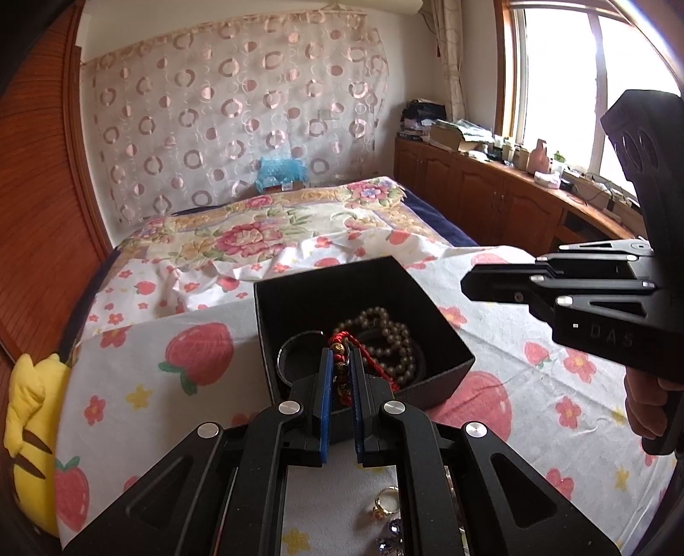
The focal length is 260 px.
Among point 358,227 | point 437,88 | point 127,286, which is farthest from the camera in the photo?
point 437,88

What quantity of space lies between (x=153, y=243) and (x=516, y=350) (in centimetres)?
122.5

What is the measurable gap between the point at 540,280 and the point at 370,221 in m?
1.01

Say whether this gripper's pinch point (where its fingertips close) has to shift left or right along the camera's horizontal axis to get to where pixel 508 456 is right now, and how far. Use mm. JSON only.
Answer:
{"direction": "right", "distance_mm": 47}

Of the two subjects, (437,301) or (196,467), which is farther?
(437,301)

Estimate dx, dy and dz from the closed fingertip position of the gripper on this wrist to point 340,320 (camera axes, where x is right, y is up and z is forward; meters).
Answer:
(-0.001, 0.008, 0.114)

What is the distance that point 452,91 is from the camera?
4.739 feet

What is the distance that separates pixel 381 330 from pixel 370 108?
2.07m

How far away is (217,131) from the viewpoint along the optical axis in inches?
57.42

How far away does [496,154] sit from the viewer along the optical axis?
4.507 feet

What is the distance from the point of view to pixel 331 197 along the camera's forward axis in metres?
1.25

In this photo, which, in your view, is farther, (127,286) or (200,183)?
(200,183)

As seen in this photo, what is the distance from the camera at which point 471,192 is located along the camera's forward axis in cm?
140.3

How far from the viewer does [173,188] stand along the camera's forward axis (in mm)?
1560

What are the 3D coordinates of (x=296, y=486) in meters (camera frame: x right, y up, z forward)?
(-0.030, -0.130, 0.138)

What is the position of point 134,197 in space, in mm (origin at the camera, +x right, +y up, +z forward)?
(-1583, 712, 1443)

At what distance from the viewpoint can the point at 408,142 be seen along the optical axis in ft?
5.96

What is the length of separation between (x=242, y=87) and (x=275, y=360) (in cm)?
195.9

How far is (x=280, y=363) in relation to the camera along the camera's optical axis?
0.20m

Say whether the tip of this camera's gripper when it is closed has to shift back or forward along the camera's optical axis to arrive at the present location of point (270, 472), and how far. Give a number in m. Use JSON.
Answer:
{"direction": "back", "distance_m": 0.079}

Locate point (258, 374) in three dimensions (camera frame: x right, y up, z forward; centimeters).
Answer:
(-7.0, -7.1, 20.7)

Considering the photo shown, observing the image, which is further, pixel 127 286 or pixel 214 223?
pixel 214 223

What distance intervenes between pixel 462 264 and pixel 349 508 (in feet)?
1.03

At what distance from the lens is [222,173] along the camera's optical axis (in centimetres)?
165.9

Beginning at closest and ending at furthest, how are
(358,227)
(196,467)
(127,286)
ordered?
1. (196,467)
2. (127,286)
3. (358,227)

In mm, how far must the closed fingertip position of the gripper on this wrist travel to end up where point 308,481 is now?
95

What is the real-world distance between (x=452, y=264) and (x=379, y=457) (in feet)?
1.02
